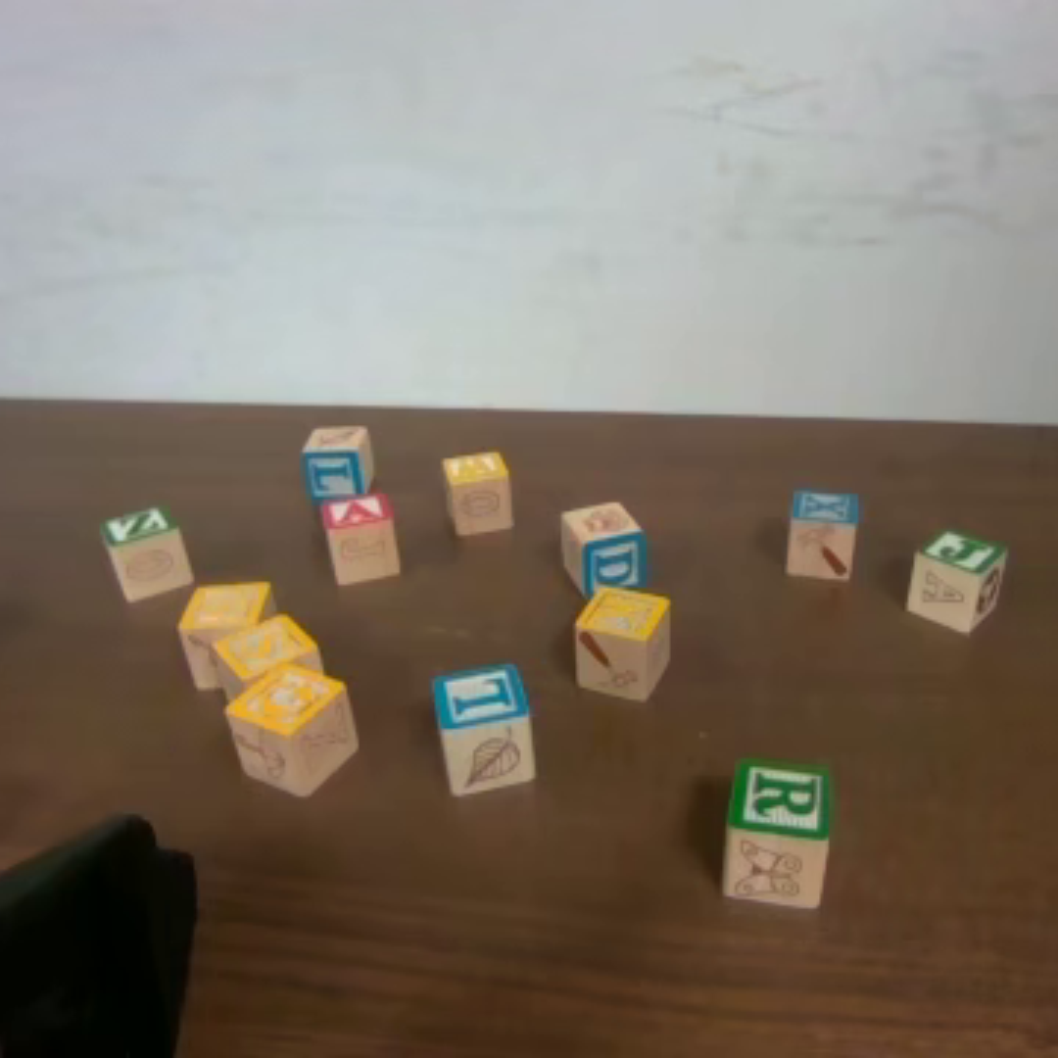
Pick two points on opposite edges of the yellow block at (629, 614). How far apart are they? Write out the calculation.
Actual size ~ 3.2 cm
Edge pixels: (585, 607), (664, 620)
Size in pixels = sqrt((664 - 585)**2 + (620 - 607)**2) = 80 px
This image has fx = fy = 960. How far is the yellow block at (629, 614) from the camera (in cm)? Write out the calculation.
Depth = focal length * actual size / size in pixels = 960 * 3.2 / 80 = 38.4 cm
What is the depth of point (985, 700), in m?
0.384
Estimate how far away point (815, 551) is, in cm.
46.1
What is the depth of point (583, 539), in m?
0.439
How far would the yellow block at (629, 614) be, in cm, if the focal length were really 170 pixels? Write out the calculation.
Depth = focal length * actual size / size in pixels = 170 * 3.2 / 80 = 6.8 cm
